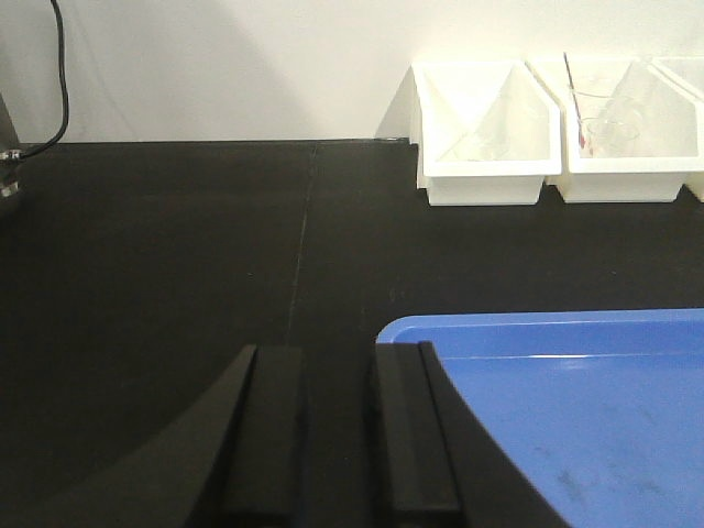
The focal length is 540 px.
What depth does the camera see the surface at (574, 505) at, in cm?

approx. 35.0 centimetres

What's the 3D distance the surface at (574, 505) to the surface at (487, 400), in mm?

approx. 90 millimetres

